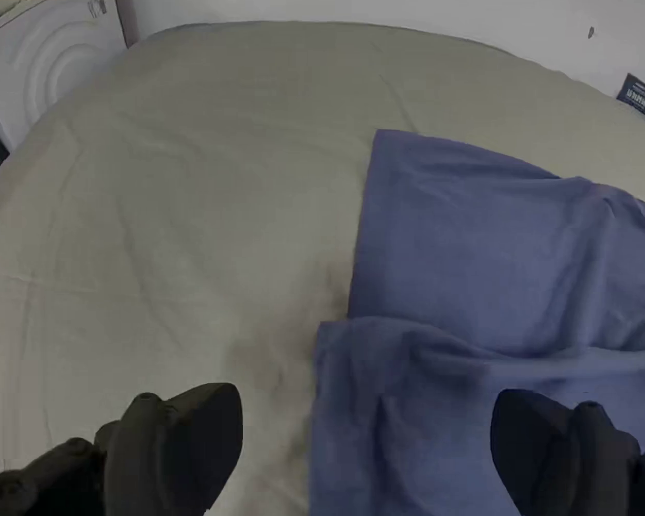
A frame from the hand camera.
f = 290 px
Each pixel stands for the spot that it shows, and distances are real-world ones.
What distance separates pixel (505, 138) from pixel (386, 336)?
That's roughly 288 mm.
how far behind pixel (255, 449), depth-wise, is pixel (527, 94)?
The gap is 260 mm.
Depth estimate for pixel (440, 271), please.
Roughly 183 mm from the viewpoint.
What is the true 3D distance from pixel (440, 271) to pixel (359, 359)?
About 81 mm, straight-line.
Which lies at a shorter distance from the camera: pixel (505, 138) or pixel (386, 336)?
Pixel (386, 336) is closest.
Could you tell me how far apart pixel (255, 449) and pixel (527, 94) really are?
Approximately 629 mm.
Say the depth of pixel (359, 359).
Looks like 153 mm.
